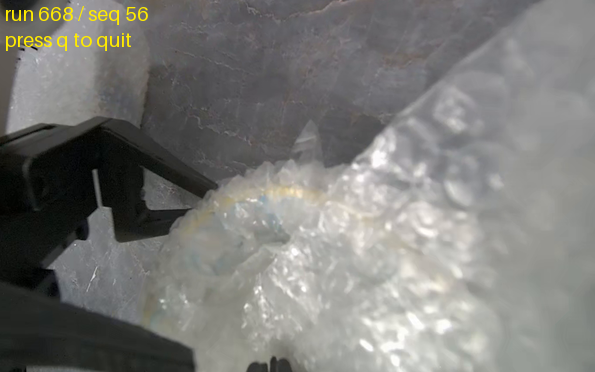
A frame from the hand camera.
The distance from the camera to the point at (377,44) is 6.0 in.
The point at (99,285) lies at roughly 9.5 in from the camera.
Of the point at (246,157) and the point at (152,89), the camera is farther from the point at (152,89).
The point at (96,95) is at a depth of 7.5 in.
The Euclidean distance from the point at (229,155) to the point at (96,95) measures 3.9 in.
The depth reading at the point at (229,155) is 7.5 in.
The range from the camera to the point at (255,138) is 7.2 in.
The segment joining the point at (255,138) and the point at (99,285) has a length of 7.7 in.
